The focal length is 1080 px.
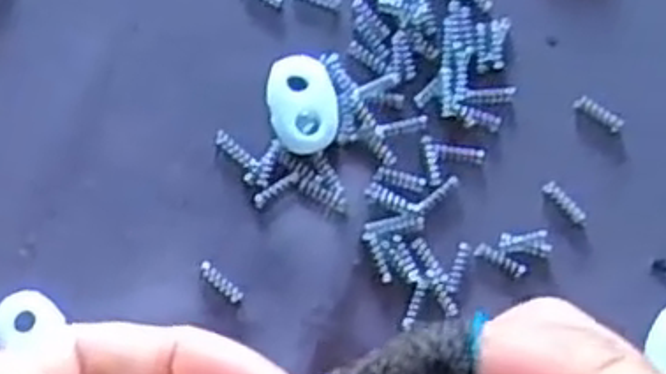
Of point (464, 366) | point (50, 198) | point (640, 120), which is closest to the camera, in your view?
point (464, 366)

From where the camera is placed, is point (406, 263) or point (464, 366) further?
point (406, 263)

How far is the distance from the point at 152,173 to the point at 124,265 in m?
0.022

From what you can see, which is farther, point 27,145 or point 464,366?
point 27,145

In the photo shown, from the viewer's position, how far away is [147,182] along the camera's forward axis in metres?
0.244

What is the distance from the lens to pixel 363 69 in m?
0.255

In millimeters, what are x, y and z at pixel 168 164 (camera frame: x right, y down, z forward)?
(-38, -5, 245)

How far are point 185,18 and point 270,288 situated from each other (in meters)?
0.066

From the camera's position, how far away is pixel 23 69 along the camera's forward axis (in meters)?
0.245

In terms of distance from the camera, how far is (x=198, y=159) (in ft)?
0.807

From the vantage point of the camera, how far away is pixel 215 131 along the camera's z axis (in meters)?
0.248

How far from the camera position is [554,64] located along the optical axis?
265 millimetres

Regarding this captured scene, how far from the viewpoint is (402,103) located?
10.03 inches

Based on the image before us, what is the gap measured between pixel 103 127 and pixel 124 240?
0.027 m

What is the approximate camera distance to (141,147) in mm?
245

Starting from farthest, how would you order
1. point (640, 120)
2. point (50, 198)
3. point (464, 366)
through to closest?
point (640, 120) > point (50, 198) > point (464, 366)

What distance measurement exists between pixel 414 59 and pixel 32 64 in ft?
0.293

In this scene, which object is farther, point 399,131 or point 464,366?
point 399,131

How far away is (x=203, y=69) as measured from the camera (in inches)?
9.86

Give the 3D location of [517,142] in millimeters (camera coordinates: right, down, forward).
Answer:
(43, -11, 259)

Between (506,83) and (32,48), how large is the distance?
0.366 feet

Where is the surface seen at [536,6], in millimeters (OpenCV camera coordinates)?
(49, -44, 267)

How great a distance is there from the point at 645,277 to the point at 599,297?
0.012m
